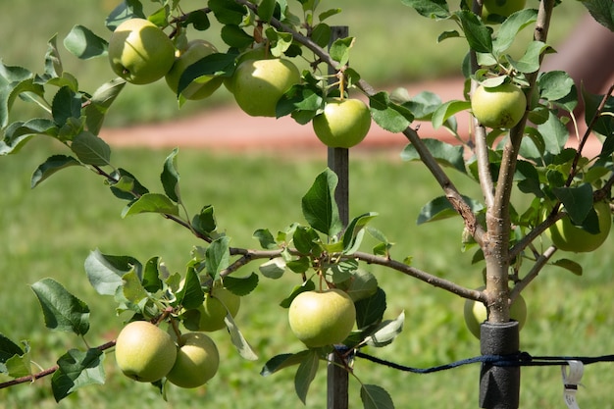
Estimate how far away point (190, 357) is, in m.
5.027
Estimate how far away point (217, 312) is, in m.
5.062
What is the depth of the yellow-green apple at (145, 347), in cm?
498.5
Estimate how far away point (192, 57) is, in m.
5.151
